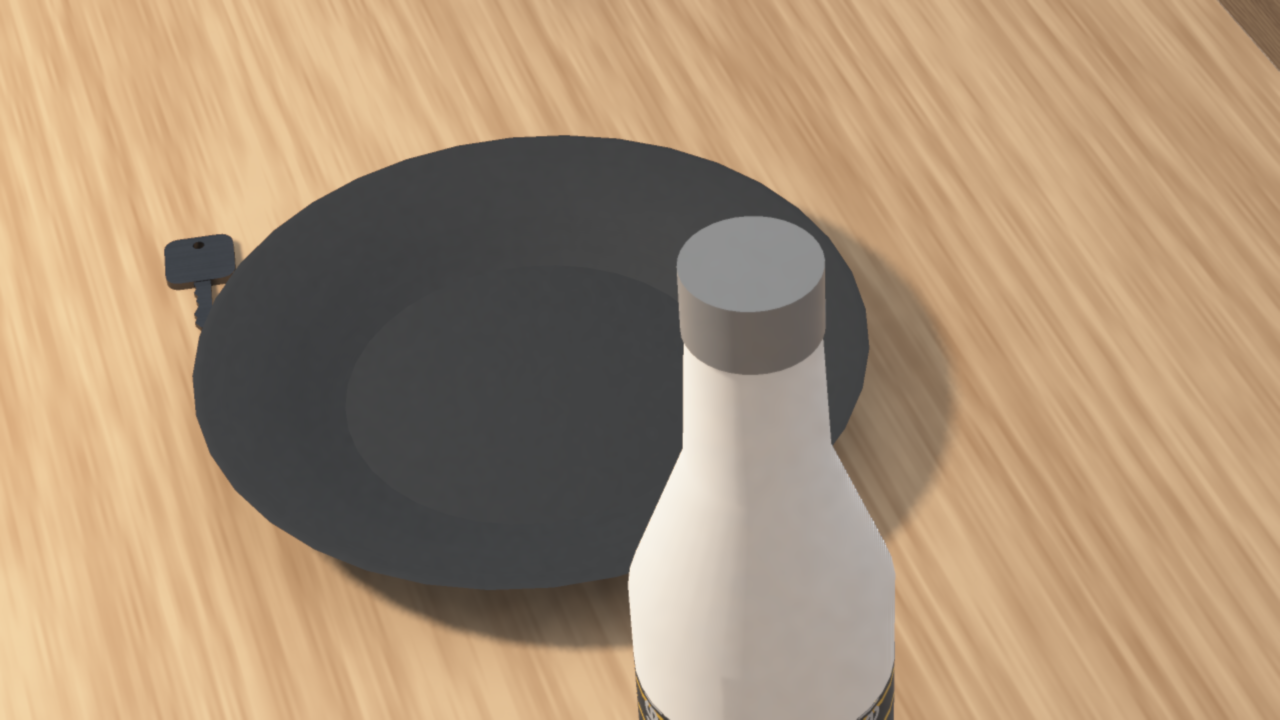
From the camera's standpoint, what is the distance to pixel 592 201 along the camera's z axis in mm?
933

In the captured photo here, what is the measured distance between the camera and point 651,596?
0.62 meters

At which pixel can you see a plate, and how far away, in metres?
(481, 358), 0.892 metres

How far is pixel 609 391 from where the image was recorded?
87.7cm

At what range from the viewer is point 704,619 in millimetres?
607

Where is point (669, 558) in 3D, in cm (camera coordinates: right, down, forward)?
(0.6, 4.3, 61.0)

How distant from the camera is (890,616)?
624mm

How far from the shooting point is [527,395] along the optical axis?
2.881 feet

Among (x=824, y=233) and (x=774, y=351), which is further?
(x=824, y=233)

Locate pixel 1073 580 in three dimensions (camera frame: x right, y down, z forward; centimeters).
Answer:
(12.5, 6.4, 81.3)

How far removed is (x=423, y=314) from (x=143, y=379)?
0.09 metres

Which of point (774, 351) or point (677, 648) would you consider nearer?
point (774, 351)

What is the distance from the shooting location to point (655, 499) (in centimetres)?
83.8

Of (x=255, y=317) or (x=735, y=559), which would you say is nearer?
(x=735, y=559)

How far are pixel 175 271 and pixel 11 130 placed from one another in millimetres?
111

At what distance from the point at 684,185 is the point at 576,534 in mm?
152

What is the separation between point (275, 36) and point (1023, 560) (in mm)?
373

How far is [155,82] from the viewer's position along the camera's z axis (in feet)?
3.34
